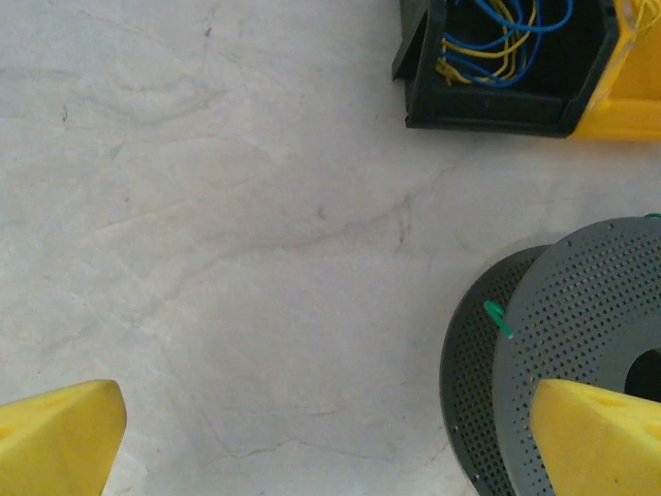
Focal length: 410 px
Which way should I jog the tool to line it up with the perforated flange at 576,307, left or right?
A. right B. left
A. right

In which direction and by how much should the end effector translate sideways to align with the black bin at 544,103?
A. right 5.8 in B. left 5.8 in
A. right 5.8 in

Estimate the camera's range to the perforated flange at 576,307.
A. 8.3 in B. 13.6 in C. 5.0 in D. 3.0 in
A. 8.3 in

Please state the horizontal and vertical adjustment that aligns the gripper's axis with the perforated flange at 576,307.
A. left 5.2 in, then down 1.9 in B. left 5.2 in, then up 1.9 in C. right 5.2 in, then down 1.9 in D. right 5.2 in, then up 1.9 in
C. right 5.2 in, then down 1.9 in

